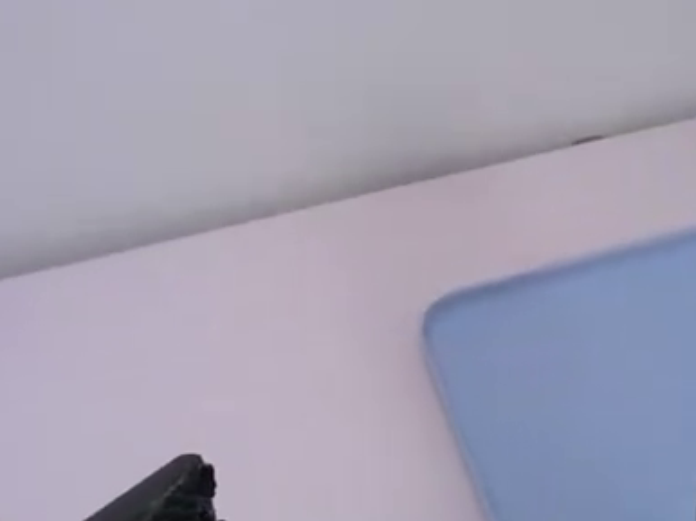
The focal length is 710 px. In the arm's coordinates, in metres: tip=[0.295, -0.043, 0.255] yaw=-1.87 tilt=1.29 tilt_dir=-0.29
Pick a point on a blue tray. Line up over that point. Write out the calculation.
Blue tray: pixel (650, 372)
Spot straight below the gripper: below the picture
Offset right in the picture: about 0.121 m
Offset up in the picture: about 0.235 m
Picture right, in the arm's axes = (cos(yaw), sin(yaw)) = (cos(-1.87), sin(-1.87)) = (-0.295, -0.956)
Picture up, in the arm's axes = (-sin(yaw), cos(yaw)) = (0.956, -0.295)
Move = offset right * picture right + offset up * picture up = 0.121 * (-0.295, -0.956) + 0.235 * (0.956, -0.295) = (0.189, -0.185) m
Target = tip + move = (0.295, -0.043) + (0.189, -0.185) = (0.484, -0.228) m
Distance to move = sqrt(0.189^2 + (-0.185)^2) = 0.264 m
Already lined up (within 0.02 m)? 0.264 >= 0.02, so no
